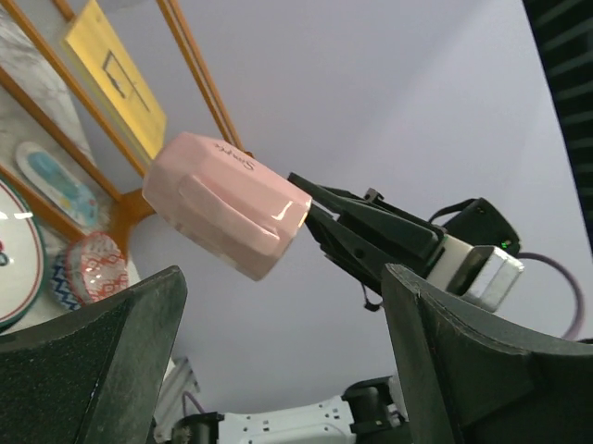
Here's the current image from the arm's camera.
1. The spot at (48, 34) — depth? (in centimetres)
42.8
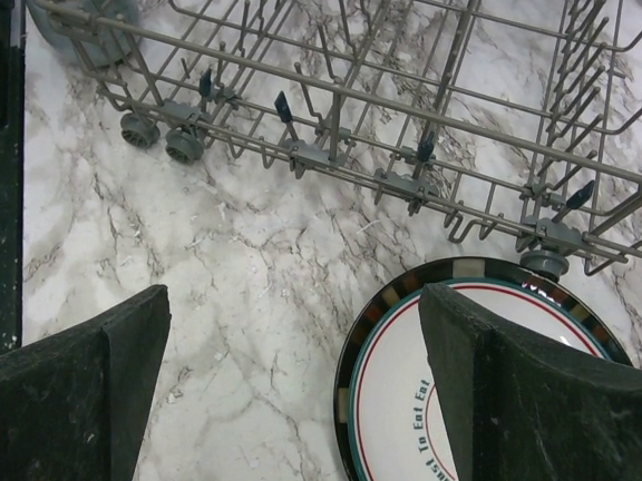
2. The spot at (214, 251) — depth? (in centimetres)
38.0
